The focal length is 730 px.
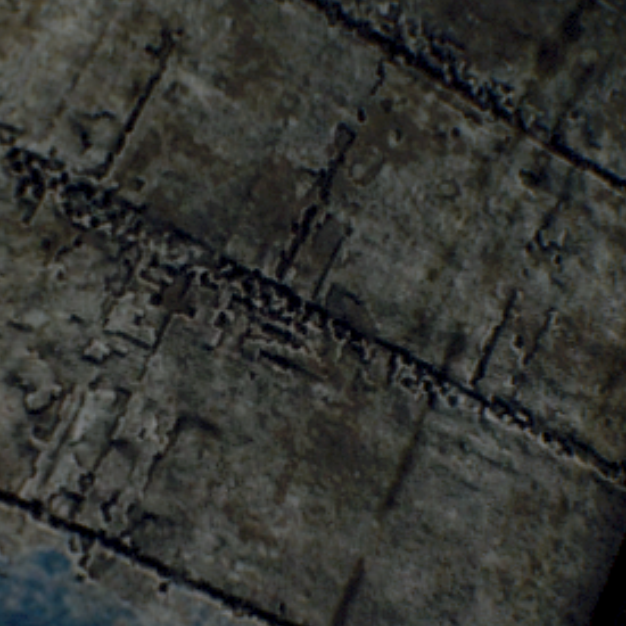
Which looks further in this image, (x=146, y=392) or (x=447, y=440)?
(x=447, y=440)

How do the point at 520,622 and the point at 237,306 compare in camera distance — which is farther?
the point at 520,622

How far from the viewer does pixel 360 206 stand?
90 centimetres

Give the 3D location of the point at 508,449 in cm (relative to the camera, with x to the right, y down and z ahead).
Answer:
(24, 17, 94)

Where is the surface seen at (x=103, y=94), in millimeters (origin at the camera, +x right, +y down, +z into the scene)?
(-243, -249, 821)

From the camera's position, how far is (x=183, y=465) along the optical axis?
82 centimetres

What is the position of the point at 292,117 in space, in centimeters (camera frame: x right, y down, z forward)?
(-3, -23, 88)

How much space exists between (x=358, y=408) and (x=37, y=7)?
592 mm

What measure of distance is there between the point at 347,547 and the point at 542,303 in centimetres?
39

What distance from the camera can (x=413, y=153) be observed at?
920 millimetres

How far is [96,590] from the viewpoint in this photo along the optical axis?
781 millimetres

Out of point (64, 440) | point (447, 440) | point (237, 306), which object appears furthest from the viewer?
point (447, 440)

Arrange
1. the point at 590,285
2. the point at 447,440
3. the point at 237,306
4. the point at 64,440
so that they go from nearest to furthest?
the point at 64,440 → the point at 237,306 → the point at 447,440 → the point at 590,285

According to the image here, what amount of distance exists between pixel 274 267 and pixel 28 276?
11.1 inches

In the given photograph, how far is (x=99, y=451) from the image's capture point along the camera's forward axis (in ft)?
2.60

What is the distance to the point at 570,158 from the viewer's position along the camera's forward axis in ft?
3.20

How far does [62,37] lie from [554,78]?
60cm

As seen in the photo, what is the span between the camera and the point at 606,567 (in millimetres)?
967

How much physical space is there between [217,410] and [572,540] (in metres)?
0.49

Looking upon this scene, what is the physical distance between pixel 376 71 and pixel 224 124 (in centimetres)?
20

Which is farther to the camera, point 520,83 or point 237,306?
point 520,83

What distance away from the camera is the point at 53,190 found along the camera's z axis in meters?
0.80

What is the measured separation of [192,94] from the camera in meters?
0.85
